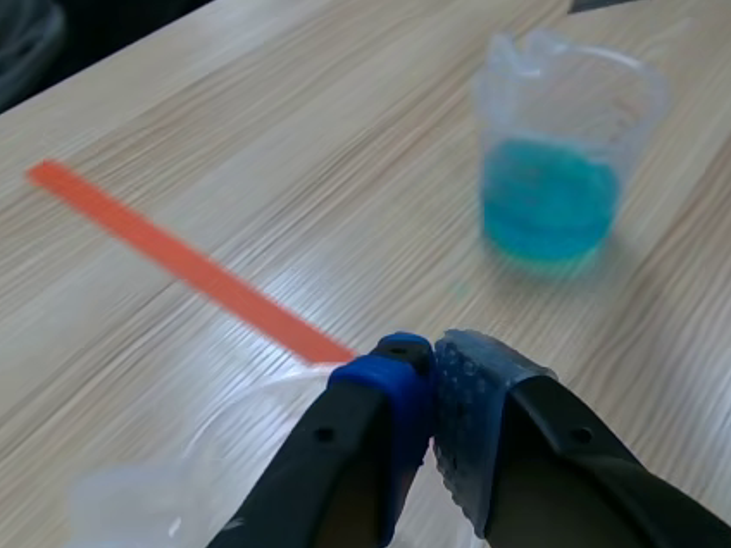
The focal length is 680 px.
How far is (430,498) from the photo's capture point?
0.931ft

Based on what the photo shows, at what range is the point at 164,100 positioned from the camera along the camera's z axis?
47.2cm

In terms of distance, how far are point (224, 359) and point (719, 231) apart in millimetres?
294

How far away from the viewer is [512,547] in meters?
0.088

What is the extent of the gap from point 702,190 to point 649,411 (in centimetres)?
17.5

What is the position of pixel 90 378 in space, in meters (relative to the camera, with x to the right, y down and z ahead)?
(-0.132, 0.050, 0.324)

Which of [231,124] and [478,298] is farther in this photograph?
[231,124]

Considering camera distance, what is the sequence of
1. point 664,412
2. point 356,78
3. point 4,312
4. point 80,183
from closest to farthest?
point 664,412 < point 4,312 < point 80,183 < point 356,78

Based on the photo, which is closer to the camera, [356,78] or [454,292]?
[454,292]

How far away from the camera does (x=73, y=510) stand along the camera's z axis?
0.280 metres

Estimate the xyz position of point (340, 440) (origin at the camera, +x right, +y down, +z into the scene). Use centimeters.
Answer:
(-0.3, 2.0, 8.0)

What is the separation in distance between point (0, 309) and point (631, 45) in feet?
1.551

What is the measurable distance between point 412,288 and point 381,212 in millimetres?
61

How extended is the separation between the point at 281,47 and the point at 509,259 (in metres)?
0.255

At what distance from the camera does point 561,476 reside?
75mm

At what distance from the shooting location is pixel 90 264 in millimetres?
372

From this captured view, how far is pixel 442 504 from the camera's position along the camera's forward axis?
283mm

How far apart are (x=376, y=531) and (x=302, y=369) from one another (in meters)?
0.237

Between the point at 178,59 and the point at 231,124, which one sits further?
the point at 178,59

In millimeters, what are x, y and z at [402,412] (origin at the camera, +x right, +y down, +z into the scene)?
(5, 20, 97)

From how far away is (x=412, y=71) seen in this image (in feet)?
1.640

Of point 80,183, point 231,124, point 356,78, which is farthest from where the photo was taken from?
point 356,78

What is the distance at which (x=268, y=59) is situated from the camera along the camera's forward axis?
20.00 inches
